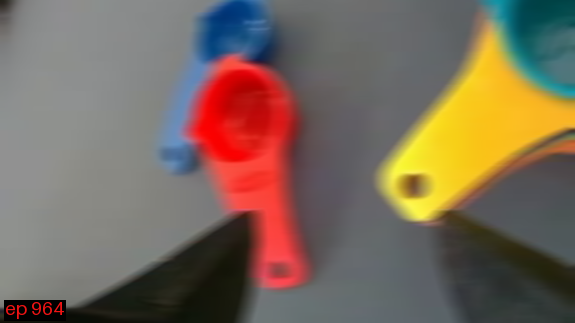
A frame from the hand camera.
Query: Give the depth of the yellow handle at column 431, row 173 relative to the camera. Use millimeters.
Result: Estimated at 153 millimetres.
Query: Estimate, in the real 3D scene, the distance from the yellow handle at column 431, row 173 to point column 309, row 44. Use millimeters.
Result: They're about 134 millimetres apart.
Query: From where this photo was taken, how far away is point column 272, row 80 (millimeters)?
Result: 224 millimetres, roughly.
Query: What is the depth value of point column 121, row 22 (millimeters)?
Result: Maybe 341 millimetres.
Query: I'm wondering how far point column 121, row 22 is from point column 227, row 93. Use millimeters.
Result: About 157 millimetres, straight-line.
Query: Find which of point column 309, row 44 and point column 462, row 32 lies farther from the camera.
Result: Point column 309, row 44 is further away.
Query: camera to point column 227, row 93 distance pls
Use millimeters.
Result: I'd estimate 249 millimetres.
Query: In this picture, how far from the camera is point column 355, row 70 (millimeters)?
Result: Roughly 234 millimetres.
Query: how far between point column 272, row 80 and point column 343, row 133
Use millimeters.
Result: That's roughly 50 millimetres.
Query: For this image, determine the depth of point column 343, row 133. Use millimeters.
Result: About 228 millimetres.
